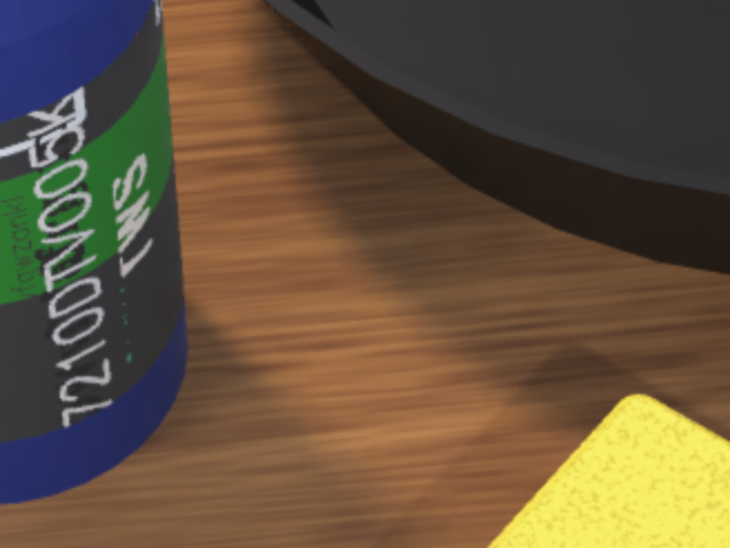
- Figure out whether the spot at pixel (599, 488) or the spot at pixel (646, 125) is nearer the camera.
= spot at pixel (599, 488)
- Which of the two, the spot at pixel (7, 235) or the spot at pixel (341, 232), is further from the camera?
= spot at pixel (341, 232)
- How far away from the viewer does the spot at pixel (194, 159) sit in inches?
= 20.9
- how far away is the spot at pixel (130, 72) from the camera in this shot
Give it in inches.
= 17.3
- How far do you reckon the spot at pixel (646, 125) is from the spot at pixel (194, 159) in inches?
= 2.9
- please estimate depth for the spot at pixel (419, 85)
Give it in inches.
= 18.9
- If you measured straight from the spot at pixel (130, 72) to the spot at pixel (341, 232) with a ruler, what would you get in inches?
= 3.5
